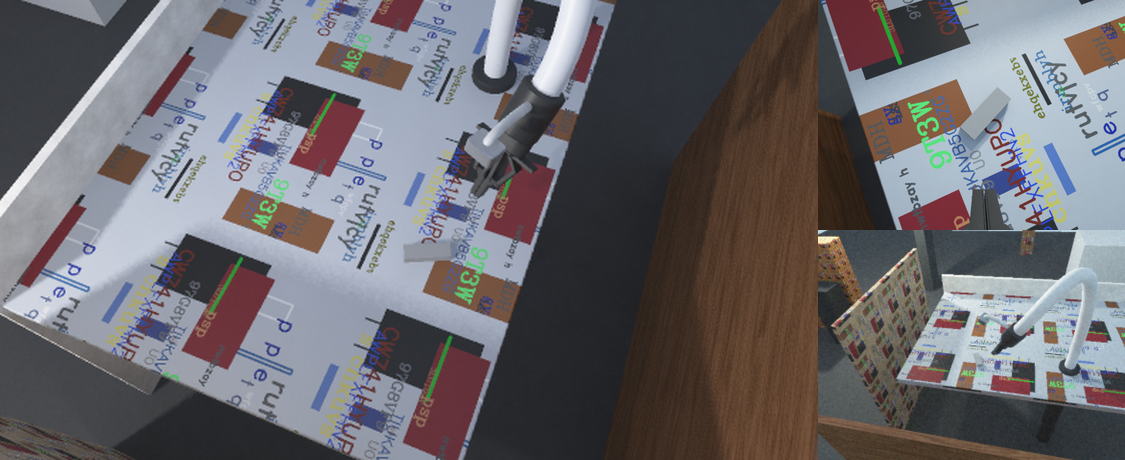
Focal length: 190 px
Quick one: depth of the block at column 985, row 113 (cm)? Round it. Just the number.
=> 27
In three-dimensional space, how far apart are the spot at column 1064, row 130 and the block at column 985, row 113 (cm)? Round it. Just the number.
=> 13
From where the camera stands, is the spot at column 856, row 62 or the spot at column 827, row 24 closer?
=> spot at column 856, row 62
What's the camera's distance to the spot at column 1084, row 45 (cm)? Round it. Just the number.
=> 32
